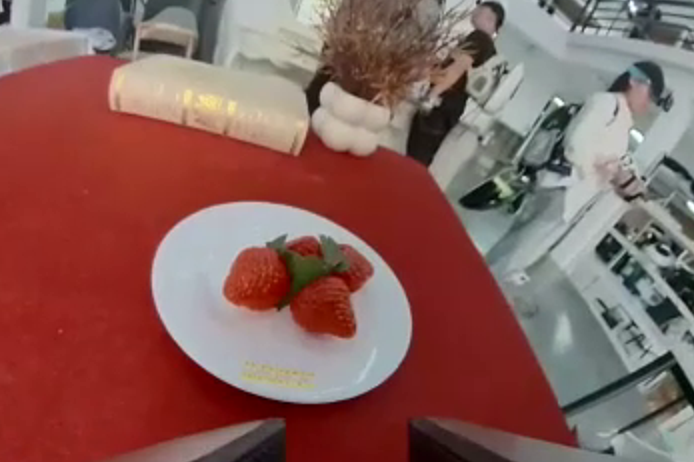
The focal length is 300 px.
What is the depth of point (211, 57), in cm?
213.6
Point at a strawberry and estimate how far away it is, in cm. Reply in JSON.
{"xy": [323, 307], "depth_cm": 14.0}
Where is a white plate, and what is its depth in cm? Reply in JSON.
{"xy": [257, 353], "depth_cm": 13.2}
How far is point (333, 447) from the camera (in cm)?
12.3
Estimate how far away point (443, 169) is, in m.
3.015
